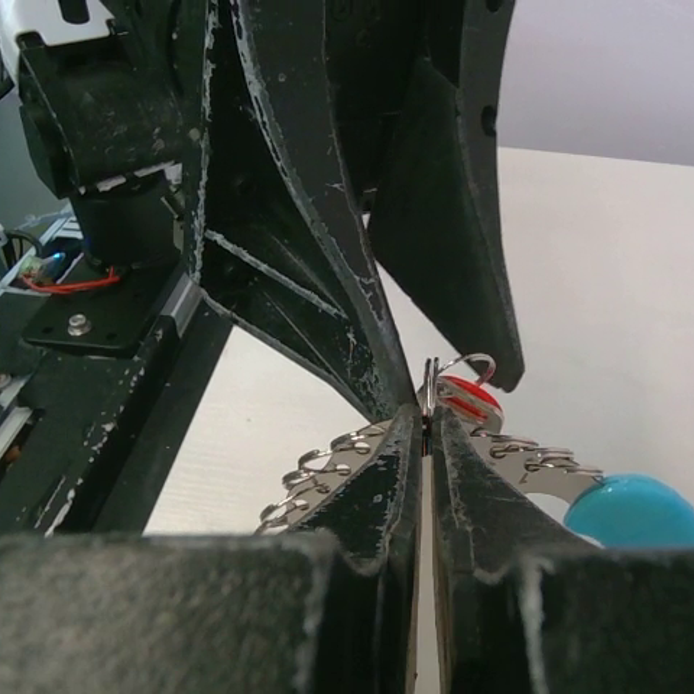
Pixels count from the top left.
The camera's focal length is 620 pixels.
- lateral correction for the red tag near (x=467, y=393): Right
